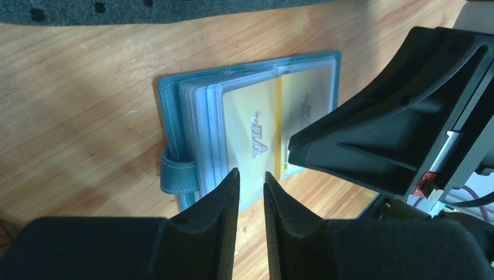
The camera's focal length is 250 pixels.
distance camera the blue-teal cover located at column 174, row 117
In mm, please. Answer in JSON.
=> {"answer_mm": 143}
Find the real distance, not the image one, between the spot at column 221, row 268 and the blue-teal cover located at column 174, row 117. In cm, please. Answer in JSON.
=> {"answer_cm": 9.7}
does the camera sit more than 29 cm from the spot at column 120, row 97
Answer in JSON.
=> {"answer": false}
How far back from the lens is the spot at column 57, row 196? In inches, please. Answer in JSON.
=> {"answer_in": 5.0}
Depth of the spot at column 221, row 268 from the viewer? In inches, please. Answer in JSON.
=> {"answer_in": 2.6}
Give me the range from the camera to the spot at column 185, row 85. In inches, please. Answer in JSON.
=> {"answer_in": 5.4}
